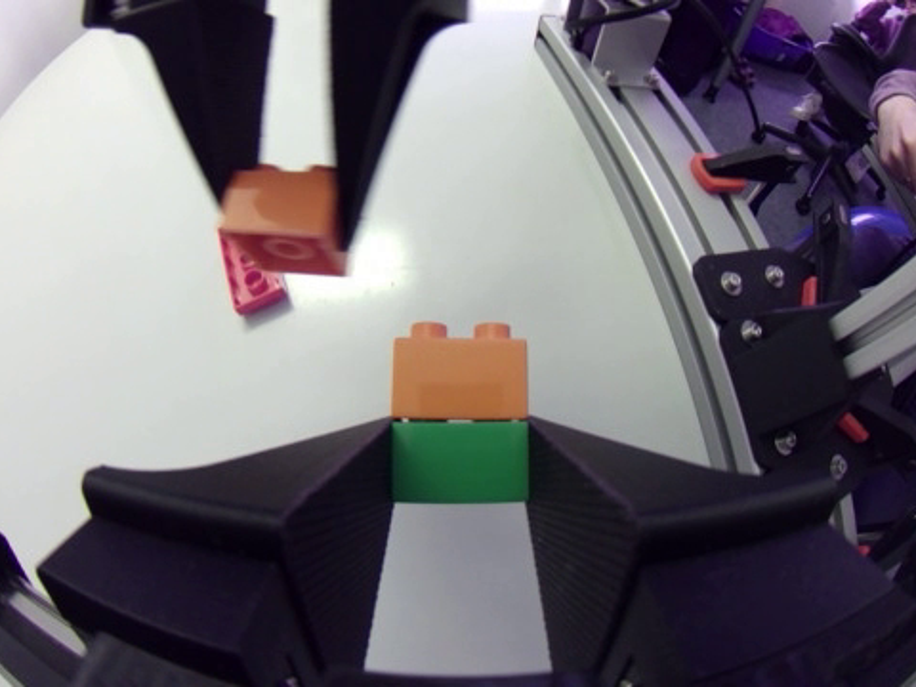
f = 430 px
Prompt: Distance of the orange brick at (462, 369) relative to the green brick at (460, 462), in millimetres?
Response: About 22 mm apart.

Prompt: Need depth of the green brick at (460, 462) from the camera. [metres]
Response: Maybe 0.097 m.

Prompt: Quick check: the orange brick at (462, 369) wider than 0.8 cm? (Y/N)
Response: Y

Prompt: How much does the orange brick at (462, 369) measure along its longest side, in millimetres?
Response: It measures roughly 32 mm.

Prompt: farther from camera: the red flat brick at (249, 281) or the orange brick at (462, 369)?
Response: The red flat brick, I'd say.

